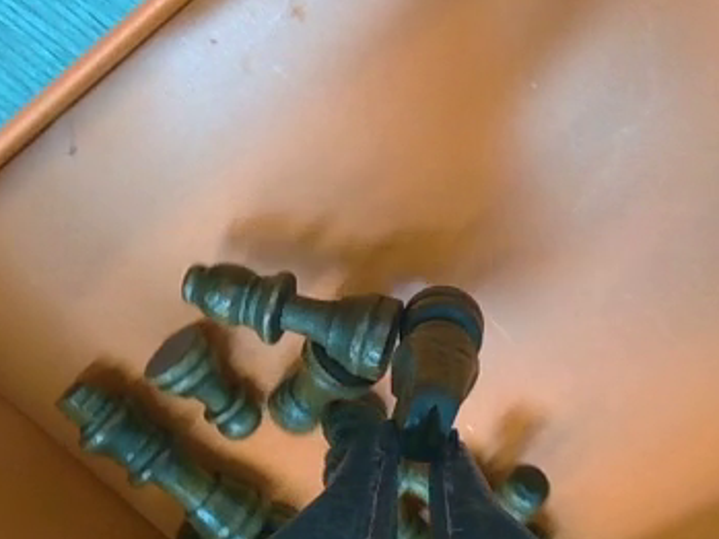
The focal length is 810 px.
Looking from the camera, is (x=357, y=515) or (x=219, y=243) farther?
(x=219, y=243)

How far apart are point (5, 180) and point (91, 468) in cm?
7.5

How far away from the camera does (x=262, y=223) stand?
17.3 centimetres

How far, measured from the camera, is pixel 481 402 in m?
0.187

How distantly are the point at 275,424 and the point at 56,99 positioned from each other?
105 millimetres

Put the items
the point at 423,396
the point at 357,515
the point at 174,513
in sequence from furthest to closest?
the point at 174,513 > the point at 423,396 > the point at 357,515

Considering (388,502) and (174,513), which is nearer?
(388,502)

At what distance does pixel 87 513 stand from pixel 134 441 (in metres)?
0.027

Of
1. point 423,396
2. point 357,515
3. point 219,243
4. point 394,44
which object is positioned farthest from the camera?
point 219,243

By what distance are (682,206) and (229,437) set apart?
112mm

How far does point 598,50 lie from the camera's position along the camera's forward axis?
0.152 m

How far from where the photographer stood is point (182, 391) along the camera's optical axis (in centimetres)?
17.8

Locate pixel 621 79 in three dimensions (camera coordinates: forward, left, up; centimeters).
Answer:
(15.4, -5.0, 3.6)

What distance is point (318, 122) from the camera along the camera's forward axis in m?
0.163

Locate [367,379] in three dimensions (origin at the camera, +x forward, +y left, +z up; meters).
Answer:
(0.173, -0.002, -0.024)

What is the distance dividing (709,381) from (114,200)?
0.138 metres

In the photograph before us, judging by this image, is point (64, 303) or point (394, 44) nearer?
point (394, 44)

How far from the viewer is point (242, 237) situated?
17.5cm

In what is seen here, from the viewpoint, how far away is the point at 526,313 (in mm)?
177

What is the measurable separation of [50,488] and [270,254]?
7.8cm

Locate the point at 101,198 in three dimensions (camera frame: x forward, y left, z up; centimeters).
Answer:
(17.4, 5.3, 1.4)

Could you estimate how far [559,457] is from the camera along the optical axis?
19.2 centimetres

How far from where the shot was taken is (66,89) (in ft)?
0.355
